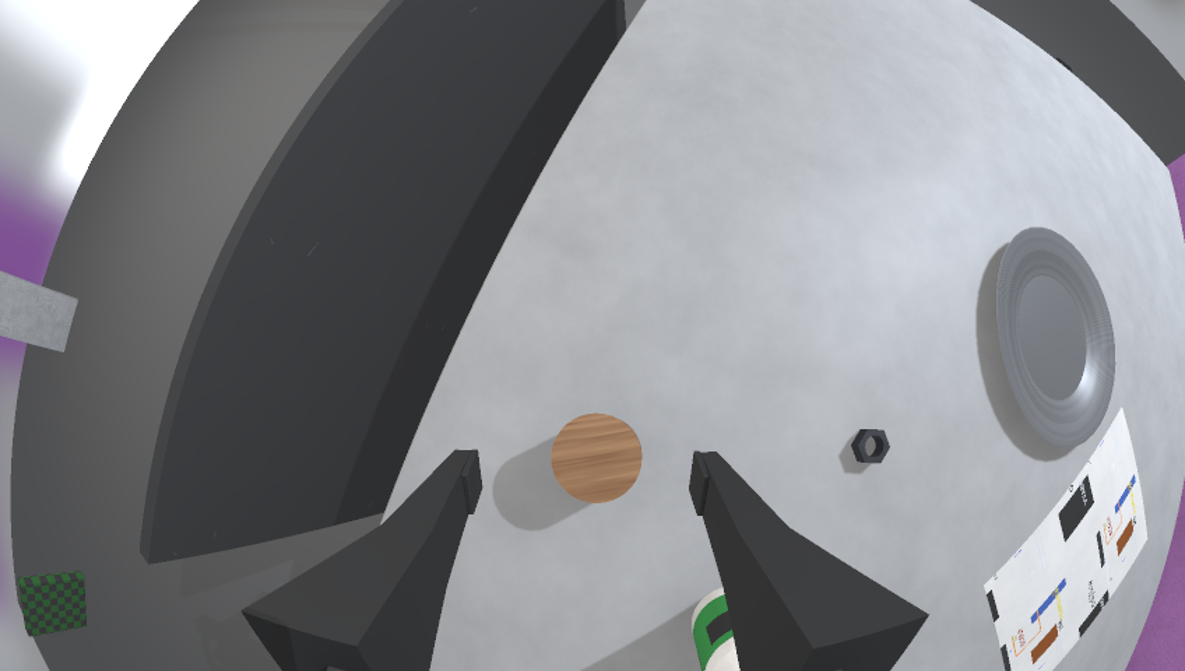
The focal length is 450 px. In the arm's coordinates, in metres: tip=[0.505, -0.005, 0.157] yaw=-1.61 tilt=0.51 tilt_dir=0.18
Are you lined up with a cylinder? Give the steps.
Cylinder: at (597, 457)
Spot straight below the gripper: (609, 454)
Error right in the picture ≈ -0.007 m
Error up in the picture ≈ -0.002 m
Picture right, in the arm's axes = (cos(yaw), sin(yaw)) = (cos(-1.61), sin(-1.61)) = (-0.039, -0.999)
Picture up, in the arm's axes = (-sin(yaw), cos(yaw)) = (0.999, -0.039)
Move = error right × picture right + error up × picture up = -0.007 × (-0.039, -0.999) + (-0.002) × (0.999, -0.039) = (-0.002, 0.007) m
Goal = tip + move = (0.505, -0.005) + (-0.002, 0.007) = (0.503, 0.002) m
Length of the move = √((-0.002)² + 0.007²) = 0.007 m
Lined up (within 0.02 m)? 0.007 < 0.02, so yes
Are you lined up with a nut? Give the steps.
Nut: at (879, 446)
Spot straight below the gripper: (609, 454)
Error right in the picture ≈ 0.206 m
Error up in the picture ≈ -0.006 m
Picture right, in the arm's axes = (cos(yaw), sin(yaw)) = (cos(-1.61), sin(-1.61)) = (-0.039, -0.999)
Picture up, in the arm's axes = (-sin(yaw), cos(yaw)) = (0.999, -0.039)
Move = error right × picture right + error up × picture up = 0.206 × (-0.039, -0.999) + (-0.006) × (0.999, -0.039) = (-0.014, -0.206) m
Goal = tip + move = (0.505, -0.005) + (-0.014, -0.206) = (0.491, -0.211) m
Length of the move = √((-0.014)² + (-0.206)²) = 0.206 m
Lined up (within 0.02 m)? 0.206 ≥ 0.02, so no
